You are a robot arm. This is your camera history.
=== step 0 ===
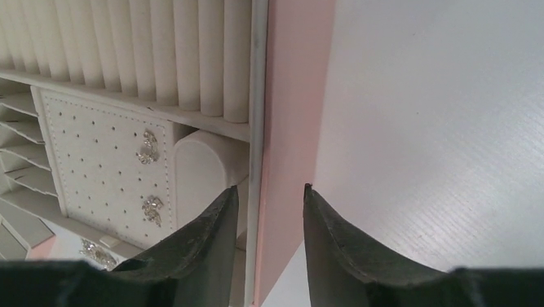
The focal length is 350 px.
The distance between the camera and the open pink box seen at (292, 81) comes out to 16.0 centimetres.
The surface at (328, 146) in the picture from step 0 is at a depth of 22.6 centimetres.
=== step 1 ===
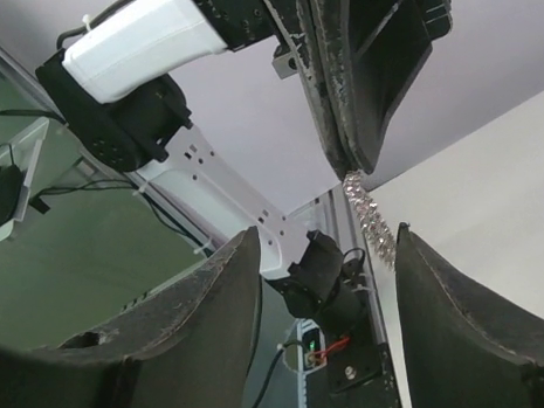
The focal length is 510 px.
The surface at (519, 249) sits 57.0 centimetres from the camera.
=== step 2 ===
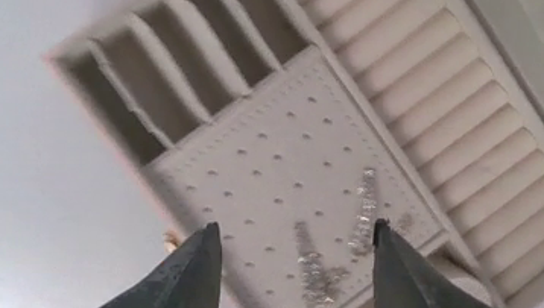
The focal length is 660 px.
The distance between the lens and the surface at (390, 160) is 30.5 centimetres.
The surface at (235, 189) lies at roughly 30.1 centimetres from the camera.
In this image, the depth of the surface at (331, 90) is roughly 30.1 centimetres.
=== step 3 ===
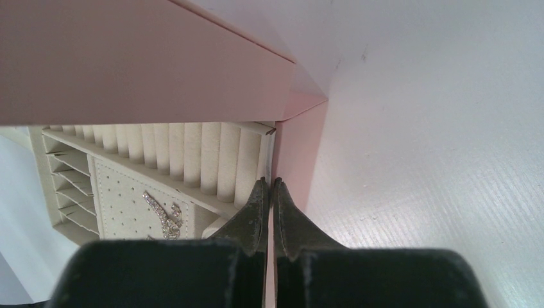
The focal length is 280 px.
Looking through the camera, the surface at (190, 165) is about 18.1 centimetres away.
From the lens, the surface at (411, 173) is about 18.5 centimetres away.
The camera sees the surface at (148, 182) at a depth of 20.0 centimetres.
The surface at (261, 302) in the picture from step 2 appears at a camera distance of 30.5 centimetres.
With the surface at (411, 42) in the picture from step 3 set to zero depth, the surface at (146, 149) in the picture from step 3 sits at 3.6 centimetres.
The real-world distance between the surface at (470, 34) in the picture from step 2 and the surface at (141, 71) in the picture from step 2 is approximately 15.2 centimetres.
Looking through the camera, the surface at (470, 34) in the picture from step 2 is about 30.4 centimetres away.
